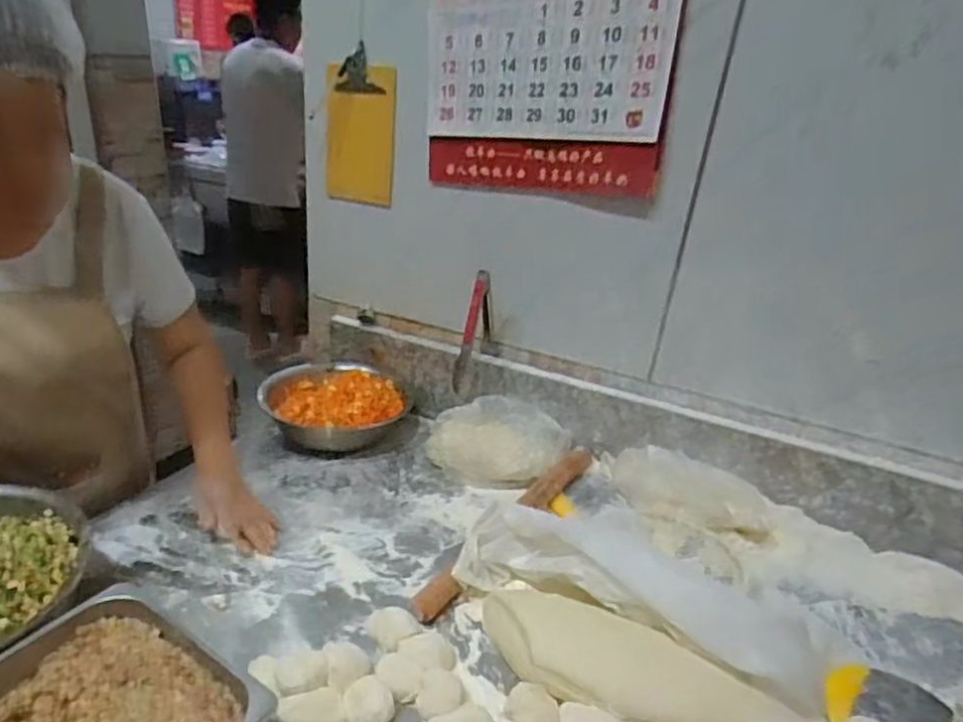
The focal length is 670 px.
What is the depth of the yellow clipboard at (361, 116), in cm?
114.6
